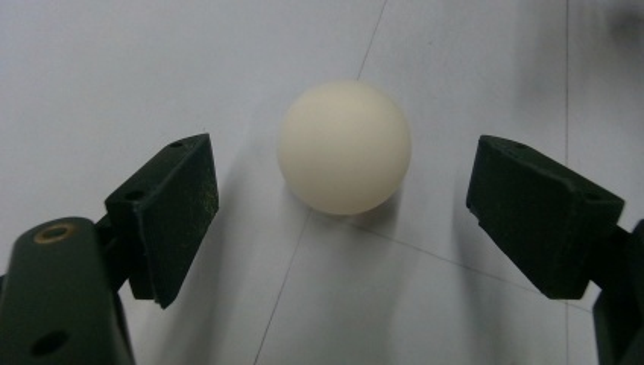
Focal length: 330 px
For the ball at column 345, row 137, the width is 3.6 cm.
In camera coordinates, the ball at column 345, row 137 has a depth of 8.2 cm.
